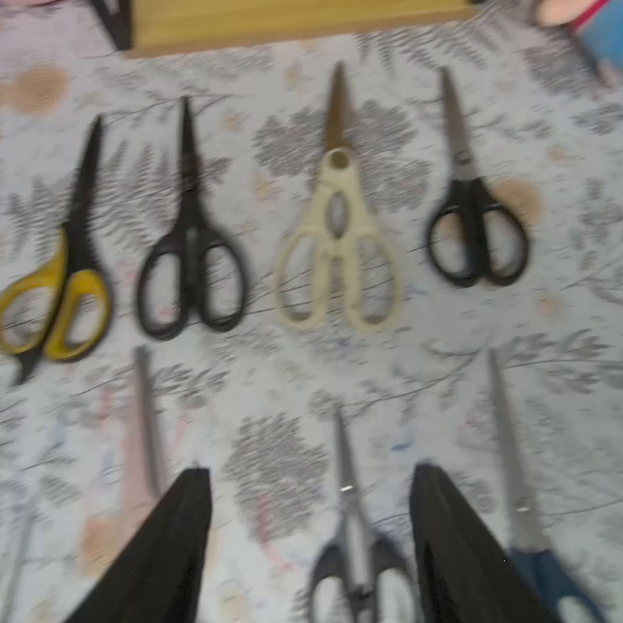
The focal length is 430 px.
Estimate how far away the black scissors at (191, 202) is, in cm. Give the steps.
Actual size ~ 14.1 cm
Edge pixels: (191, 115), (191, 308)
Size in the image = 308 - 115 = 193 px
Distance from the camera = focal length * actual size / size in the image = 430 * 14.1 / 193 = 31.4 cm
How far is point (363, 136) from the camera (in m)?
0.321
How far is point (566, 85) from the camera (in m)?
0.335
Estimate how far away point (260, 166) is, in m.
0.312
